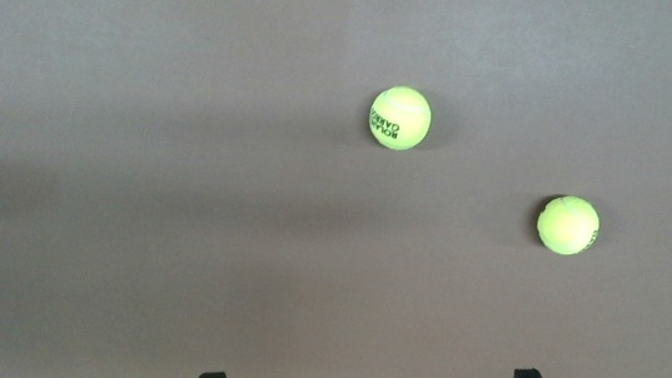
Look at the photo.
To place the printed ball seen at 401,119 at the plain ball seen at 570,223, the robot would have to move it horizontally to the right in the image.
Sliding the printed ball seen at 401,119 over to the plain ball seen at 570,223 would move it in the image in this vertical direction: down.
